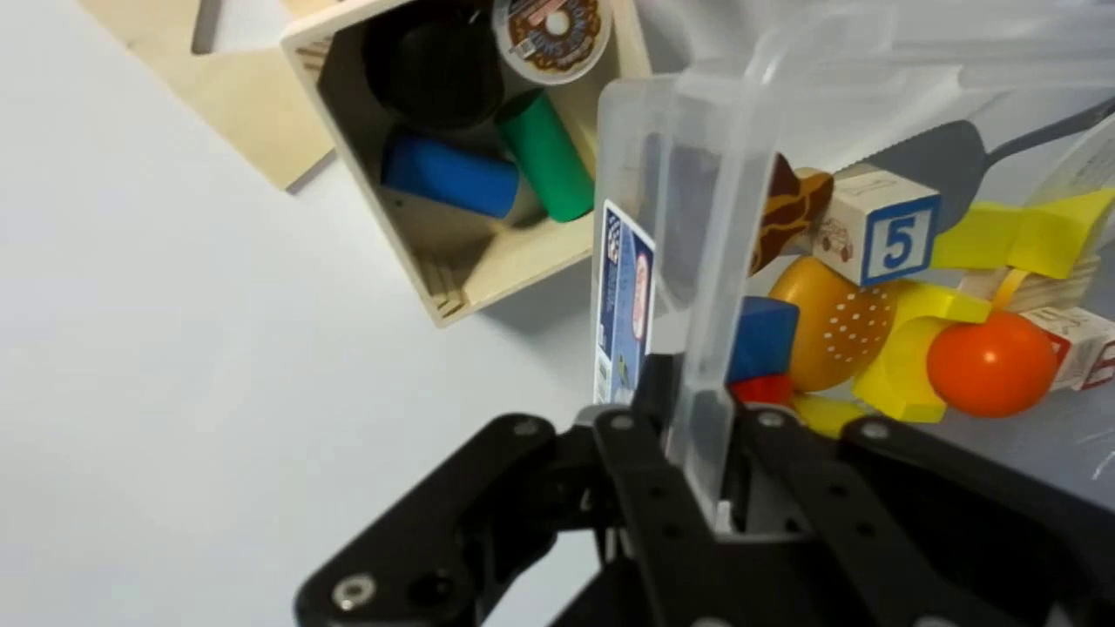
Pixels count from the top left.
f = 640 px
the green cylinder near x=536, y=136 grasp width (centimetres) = 3
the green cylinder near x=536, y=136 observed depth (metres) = 0.30
